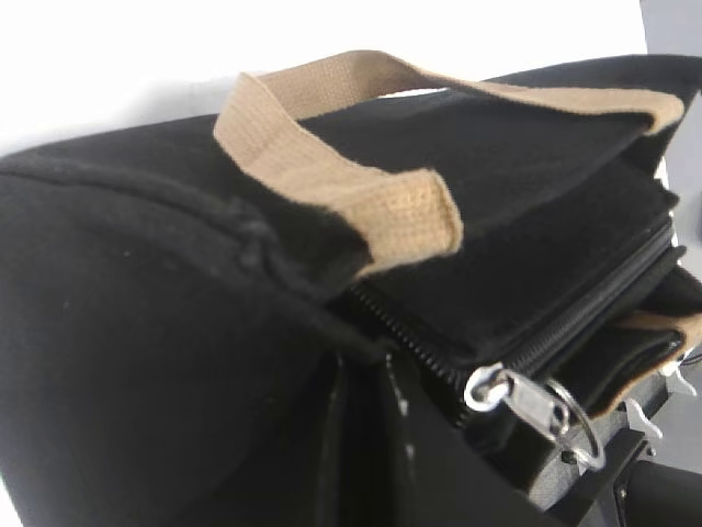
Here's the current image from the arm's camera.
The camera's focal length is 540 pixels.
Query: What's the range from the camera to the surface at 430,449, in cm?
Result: 8.0
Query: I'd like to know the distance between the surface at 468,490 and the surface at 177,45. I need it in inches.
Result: 9.8
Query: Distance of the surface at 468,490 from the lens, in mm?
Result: 70
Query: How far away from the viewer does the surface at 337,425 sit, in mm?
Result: 86
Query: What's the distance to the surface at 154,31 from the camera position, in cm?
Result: 25.3
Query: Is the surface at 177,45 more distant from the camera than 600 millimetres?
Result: No
